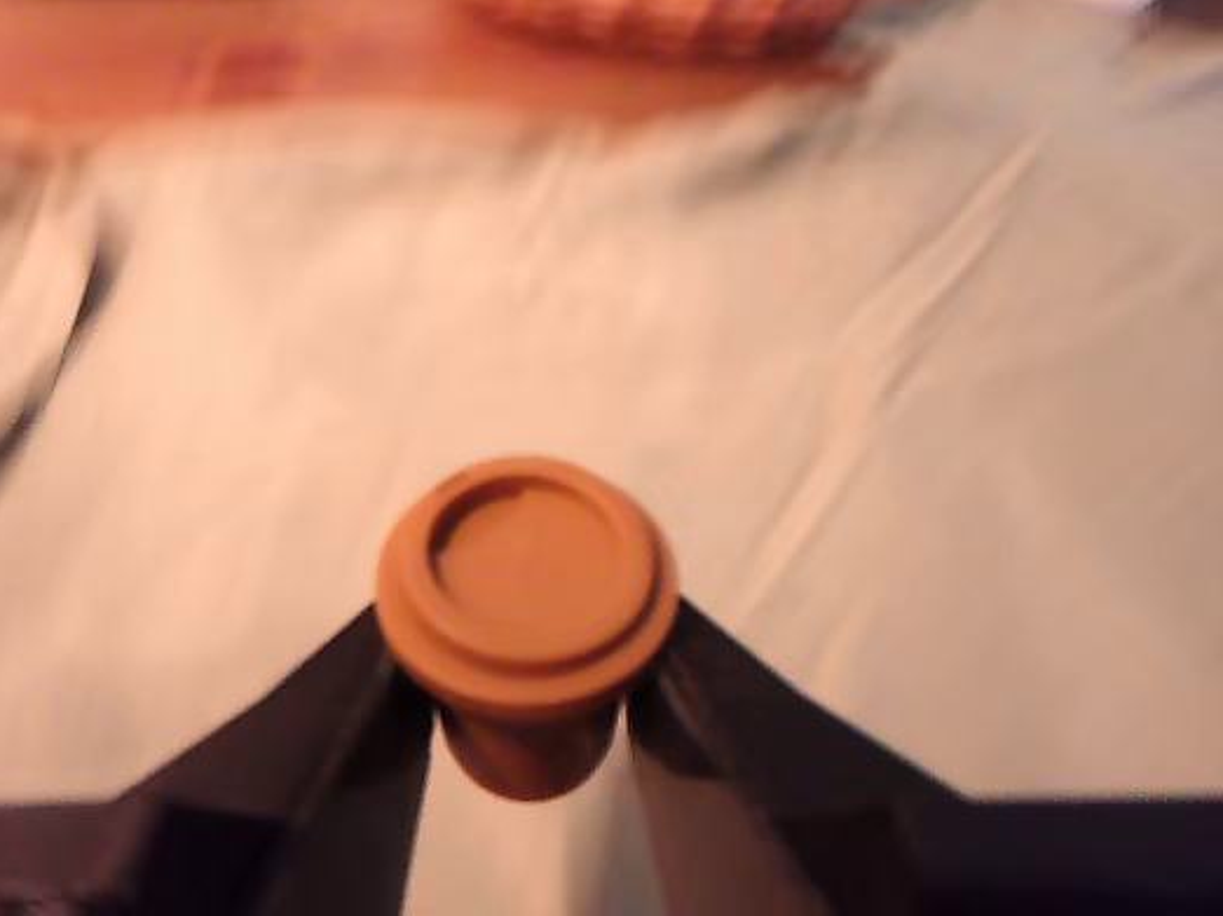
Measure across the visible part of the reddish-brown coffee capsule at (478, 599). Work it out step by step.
True span ≈ 2.7 cm
Endpoints: (385, 551), (630, 679)
Span in the image = √((630 - 385)² + (679 - 551)²) = 276 px
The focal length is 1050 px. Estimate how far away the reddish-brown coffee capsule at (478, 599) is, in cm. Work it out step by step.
Distance = focal length × true span / span in the image = 1050 × 2.7 / 276 = 10.3 cm
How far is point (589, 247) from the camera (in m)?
0.330
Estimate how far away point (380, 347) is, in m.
0.275
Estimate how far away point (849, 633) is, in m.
0.213
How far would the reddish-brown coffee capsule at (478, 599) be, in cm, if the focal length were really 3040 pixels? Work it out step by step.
Distance = focal length × true span / span in the image = 3040 × 2.7 / 276 = 29.7 cm
